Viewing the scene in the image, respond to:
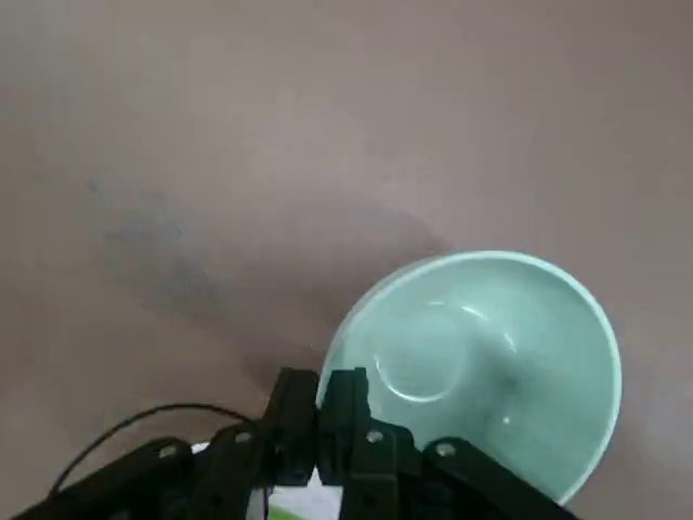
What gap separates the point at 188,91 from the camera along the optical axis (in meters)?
0.232

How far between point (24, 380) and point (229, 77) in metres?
0.214

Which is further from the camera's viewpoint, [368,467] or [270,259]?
[270,259]

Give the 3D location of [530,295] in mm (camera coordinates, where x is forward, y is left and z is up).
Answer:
(155, -67, -11)

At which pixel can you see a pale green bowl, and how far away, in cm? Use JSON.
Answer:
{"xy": [487, 369], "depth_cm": 17.6}

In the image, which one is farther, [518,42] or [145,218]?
[145,218]

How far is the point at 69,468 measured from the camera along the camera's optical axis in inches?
9.46

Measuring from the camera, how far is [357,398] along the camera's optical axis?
0.398 ft

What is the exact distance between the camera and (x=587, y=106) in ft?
0.695

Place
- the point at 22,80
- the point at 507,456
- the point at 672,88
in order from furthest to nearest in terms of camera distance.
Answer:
the point at 22,80 > the point at 672,88 > the point at 507,456

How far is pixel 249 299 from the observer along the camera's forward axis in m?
0.232

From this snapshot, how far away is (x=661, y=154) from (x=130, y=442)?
0.327 meters

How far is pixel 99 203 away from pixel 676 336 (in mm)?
319

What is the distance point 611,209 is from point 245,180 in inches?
7.59

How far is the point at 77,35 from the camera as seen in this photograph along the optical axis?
0.780ft

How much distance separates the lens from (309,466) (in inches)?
4.31

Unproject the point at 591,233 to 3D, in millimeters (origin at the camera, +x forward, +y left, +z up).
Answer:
(213, -124, 16)

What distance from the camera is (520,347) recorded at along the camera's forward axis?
0.167 metres
